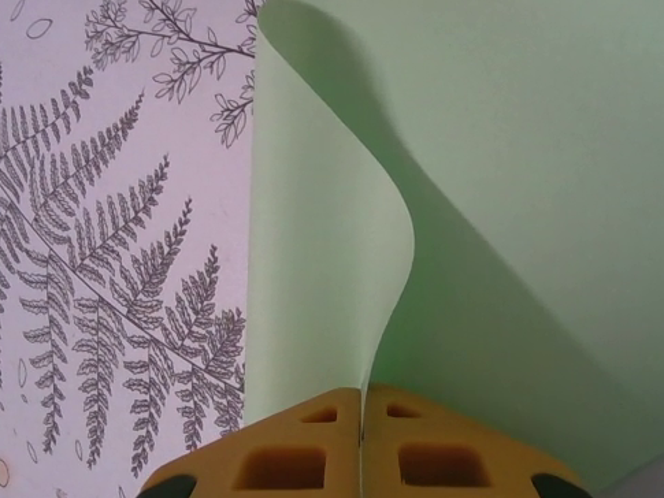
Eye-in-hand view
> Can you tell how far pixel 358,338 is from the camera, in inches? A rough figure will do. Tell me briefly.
The estimated depth of pixel 358,338 from the camera is 4 in.
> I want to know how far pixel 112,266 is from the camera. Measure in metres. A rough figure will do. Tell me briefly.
Looking through the camera, pixel 112,266 is about 0.14 m away.
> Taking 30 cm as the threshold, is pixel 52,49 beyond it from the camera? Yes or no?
no
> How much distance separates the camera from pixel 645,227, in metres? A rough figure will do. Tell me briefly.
The distance between the lens and pixel 645,227 is 0.07 m.
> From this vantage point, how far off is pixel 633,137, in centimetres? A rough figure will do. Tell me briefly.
The camera sees pixel 633,137 at a depth of 7 cm.
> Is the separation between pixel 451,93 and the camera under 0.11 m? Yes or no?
yes
